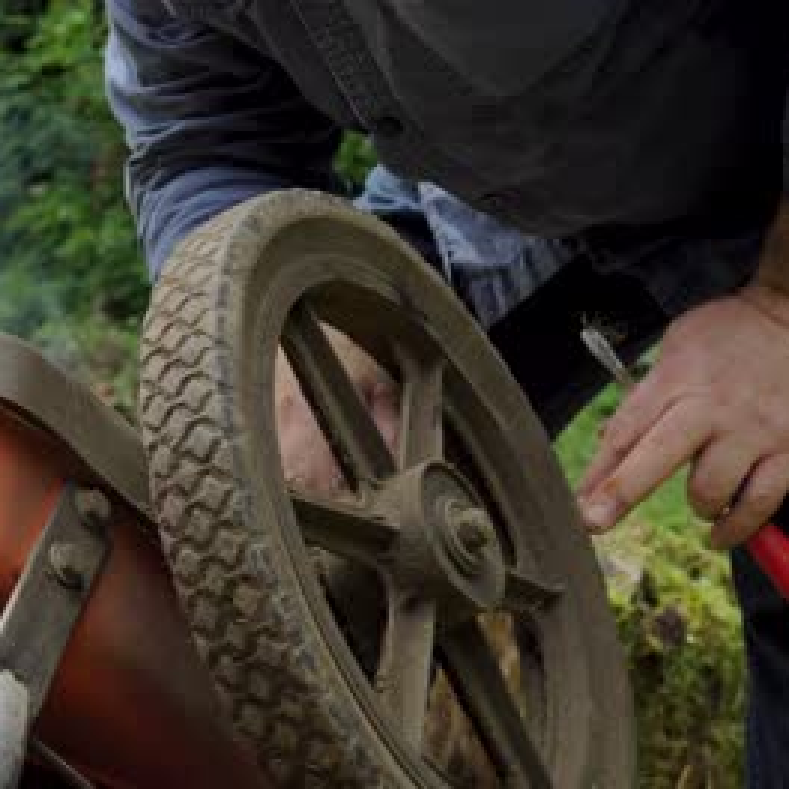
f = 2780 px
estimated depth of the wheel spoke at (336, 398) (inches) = 48
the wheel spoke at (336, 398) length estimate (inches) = 3
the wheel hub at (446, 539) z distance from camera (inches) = 46
